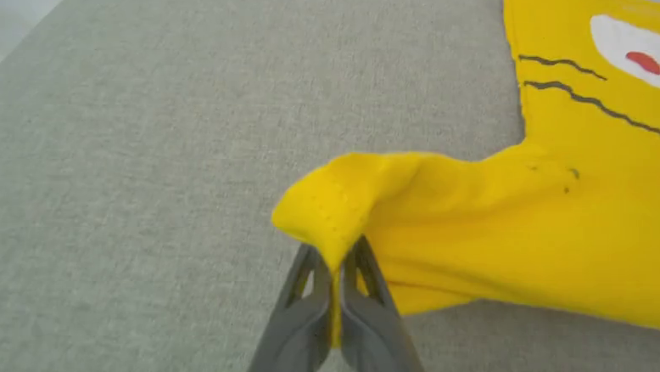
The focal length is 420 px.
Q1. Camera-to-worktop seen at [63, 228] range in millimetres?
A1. Estimated at 177mm.

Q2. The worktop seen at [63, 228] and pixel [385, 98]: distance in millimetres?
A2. About 161mm.

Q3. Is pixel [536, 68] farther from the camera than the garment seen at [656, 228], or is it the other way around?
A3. I'd go with pixel [536, 68].

